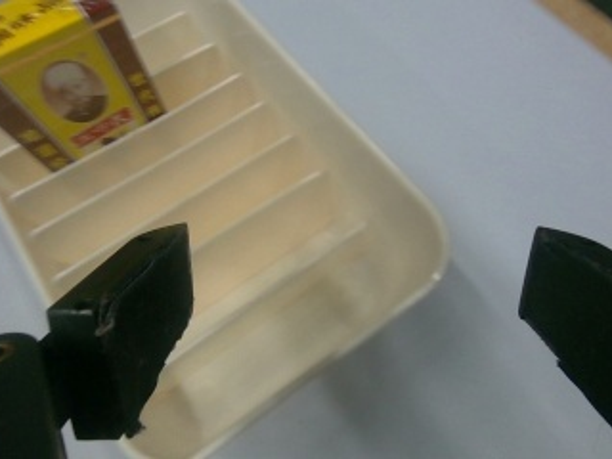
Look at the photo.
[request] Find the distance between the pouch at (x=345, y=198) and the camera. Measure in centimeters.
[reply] No pouch in view.
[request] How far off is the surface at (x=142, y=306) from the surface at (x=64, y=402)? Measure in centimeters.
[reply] 1.9
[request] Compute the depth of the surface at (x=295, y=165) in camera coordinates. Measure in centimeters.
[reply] 20.3
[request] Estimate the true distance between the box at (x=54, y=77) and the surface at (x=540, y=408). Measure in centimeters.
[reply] 26.9
